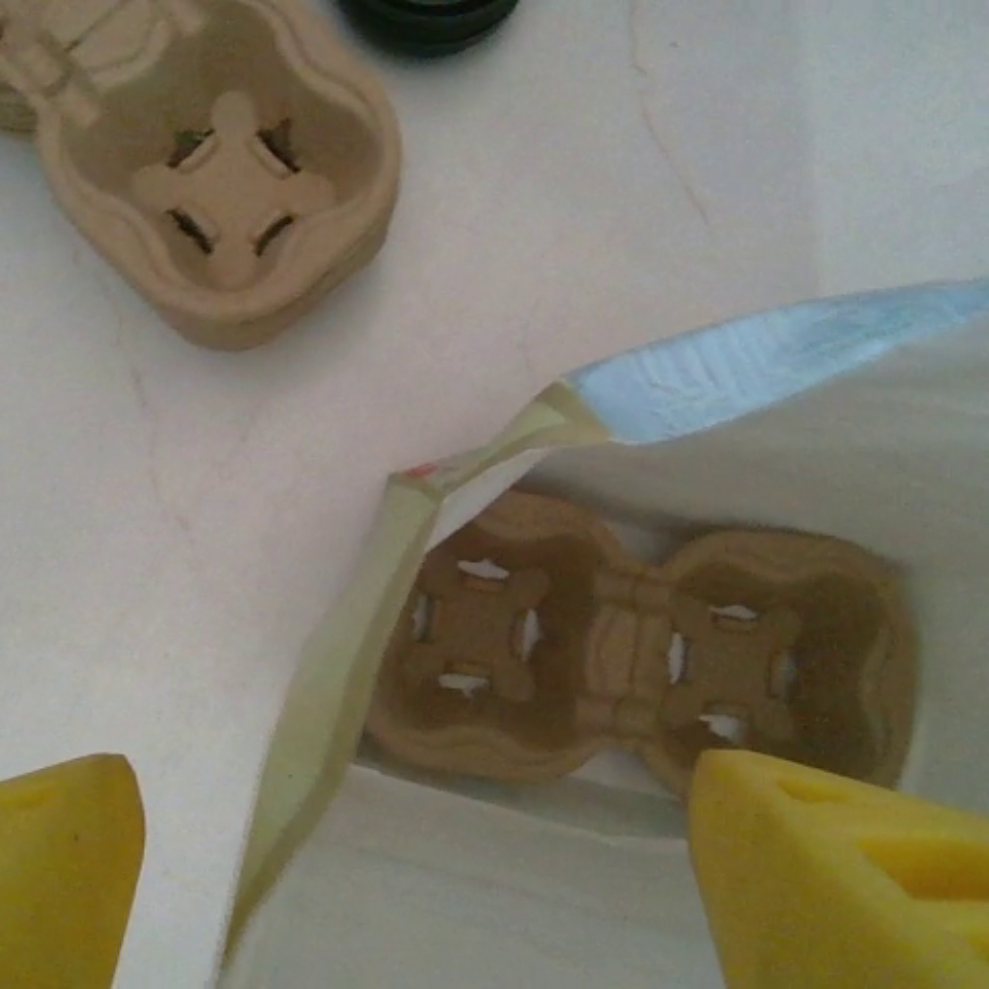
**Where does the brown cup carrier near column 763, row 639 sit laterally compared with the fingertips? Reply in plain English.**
The left/right gap between the gripper fingers and the brown cup carrier near column 763, row 639 measures 15.4 centimetres right.

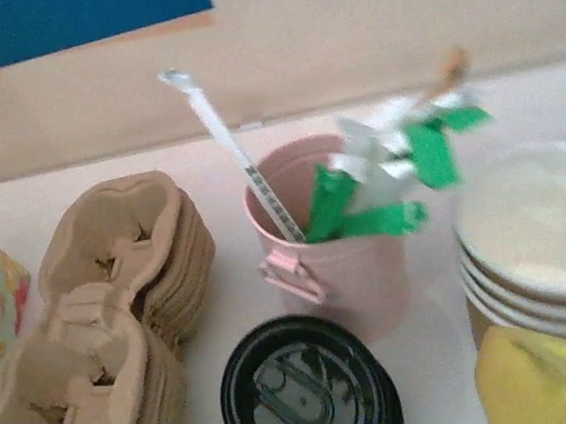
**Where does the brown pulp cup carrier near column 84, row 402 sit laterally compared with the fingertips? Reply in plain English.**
The left/right gap between the gripper fingers and the brown pulp cup carrier near column 84, row 402 measures 8.7 centimetres left.

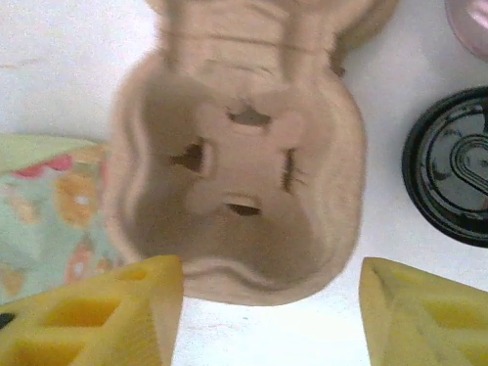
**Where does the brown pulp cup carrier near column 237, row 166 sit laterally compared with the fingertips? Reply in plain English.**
The left/right gap between the gripper fingers and the brown pulp cup carrier near column 237, row 166 measures 1.8 centimetres left.

